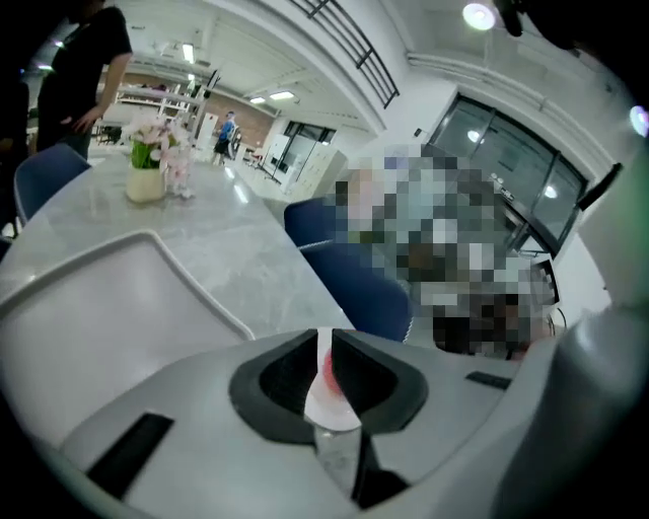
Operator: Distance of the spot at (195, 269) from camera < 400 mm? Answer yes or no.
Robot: Yes.
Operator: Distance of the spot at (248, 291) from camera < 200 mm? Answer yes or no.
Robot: No.
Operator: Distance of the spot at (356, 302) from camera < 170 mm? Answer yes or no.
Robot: No.
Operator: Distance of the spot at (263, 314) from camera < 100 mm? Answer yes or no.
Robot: No.
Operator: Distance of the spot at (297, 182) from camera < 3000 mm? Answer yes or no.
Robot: No.
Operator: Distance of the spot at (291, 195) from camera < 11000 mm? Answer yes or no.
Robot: Yes.
